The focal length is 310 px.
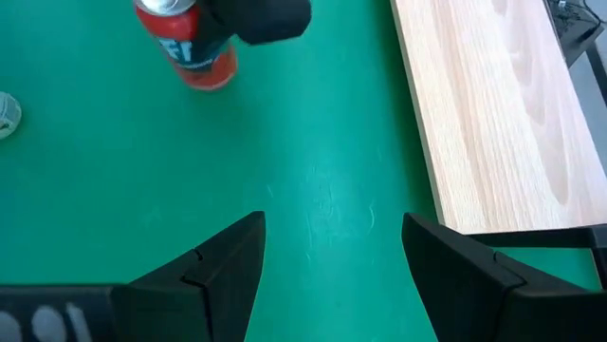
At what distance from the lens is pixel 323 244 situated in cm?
32.2

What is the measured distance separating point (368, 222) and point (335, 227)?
0.123 ft

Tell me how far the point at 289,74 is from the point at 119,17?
209 mm

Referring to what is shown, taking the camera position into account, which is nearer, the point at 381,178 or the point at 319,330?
the point at 319,330

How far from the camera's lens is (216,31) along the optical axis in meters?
0.241

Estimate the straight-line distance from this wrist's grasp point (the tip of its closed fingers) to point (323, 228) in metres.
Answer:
0.221

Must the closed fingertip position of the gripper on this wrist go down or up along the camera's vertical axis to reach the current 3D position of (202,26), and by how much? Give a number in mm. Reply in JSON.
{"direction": "up", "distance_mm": 136}

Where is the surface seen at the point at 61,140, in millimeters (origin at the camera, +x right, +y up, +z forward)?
(-252, 35, 311)

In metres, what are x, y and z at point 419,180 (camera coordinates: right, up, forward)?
(0.130, -0.007, 0.357)

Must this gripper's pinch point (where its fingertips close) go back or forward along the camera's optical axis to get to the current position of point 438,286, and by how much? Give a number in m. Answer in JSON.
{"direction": "back", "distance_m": 0.026}

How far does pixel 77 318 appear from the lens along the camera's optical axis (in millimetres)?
34

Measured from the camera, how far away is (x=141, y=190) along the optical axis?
310mm

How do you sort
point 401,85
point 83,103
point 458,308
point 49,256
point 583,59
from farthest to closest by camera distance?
point 583,59 → point 401,85 → point 83,103 → point 49,256 → point 458,308

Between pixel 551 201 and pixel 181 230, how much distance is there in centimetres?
38.6

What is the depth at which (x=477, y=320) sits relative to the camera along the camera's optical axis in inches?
2.69

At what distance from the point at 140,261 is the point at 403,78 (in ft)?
1.184

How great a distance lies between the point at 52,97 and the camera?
0.321 m

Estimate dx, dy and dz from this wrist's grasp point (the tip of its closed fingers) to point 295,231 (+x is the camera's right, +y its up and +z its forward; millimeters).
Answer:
(-23, -41, 212)

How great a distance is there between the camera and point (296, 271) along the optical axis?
0.311 meters

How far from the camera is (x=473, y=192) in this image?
313 mm

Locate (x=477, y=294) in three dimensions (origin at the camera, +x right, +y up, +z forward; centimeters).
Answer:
(3.8, -2.7, 6.8)

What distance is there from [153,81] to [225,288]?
1.108 feet

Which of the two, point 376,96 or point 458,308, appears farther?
point 376,96

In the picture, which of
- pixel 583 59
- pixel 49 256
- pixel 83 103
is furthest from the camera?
pixel 583 59

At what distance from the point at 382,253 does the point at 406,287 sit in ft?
0.140

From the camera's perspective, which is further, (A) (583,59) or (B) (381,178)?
(A) (583,59)

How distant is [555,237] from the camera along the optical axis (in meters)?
0.180
